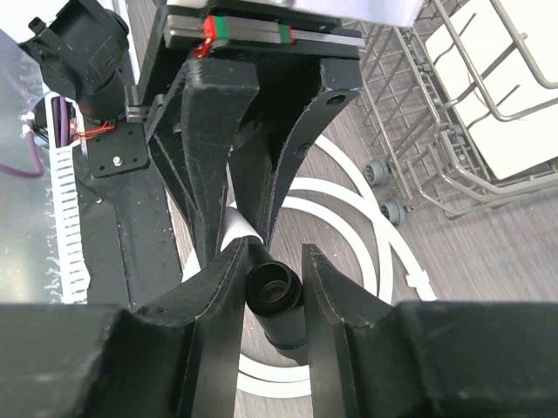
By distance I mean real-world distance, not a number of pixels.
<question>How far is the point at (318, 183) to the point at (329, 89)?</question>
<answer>27.4 centimetres</answer>
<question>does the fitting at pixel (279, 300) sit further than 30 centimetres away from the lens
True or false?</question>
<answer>False</answer>
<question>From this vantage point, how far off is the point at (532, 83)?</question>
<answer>35.5 centimetres</answer>
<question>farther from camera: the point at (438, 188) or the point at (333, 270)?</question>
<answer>The point at (438, 188)</answer>
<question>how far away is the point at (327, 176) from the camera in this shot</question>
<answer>42.7 centimetres</answer>
